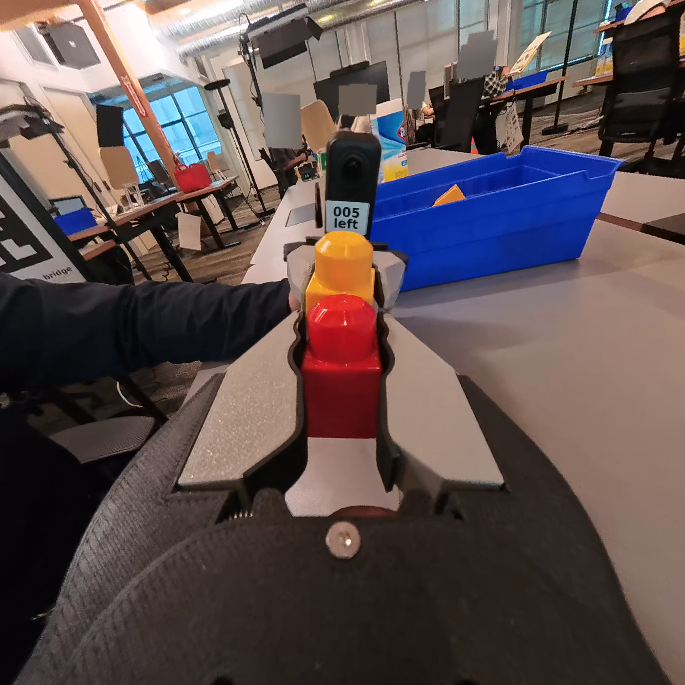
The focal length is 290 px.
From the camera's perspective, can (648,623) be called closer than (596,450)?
Yes

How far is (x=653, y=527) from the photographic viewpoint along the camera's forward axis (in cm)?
14.4

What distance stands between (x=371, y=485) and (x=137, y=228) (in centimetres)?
248.0

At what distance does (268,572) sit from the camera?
0.046 m

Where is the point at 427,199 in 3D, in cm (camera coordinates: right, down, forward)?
(14.6, -24.3, 49.0)

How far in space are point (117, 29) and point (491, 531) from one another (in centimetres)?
651.1

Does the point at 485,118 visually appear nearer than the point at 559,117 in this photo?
Yes

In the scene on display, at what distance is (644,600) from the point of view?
12.6 centimetres

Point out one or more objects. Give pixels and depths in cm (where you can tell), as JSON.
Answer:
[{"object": "red single-stud block", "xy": [341, 374], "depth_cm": 10.6}, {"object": "orange block", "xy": [450, 196]}, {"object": "blue bin", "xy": [489, 222], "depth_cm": 31.9}]

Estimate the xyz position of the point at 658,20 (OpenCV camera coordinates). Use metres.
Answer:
(1.835, -1.871, 1.671)

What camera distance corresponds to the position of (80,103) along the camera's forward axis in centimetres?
412.6

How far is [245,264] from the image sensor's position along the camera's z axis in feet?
10.407

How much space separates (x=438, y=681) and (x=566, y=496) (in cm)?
4.4

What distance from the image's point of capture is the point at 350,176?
0.796 ft

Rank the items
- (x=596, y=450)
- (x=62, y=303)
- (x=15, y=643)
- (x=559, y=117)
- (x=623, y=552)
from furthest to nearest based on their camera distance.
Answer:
(x=559, y=117)
(x=62, y=303)
(x=15, y=643)
(x=596, y=450)
(x=623, y=552)

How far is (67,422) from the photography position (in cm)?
165.7

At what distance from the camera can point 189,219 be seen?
3746 millimetres

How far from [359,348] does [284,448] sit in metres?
0.047
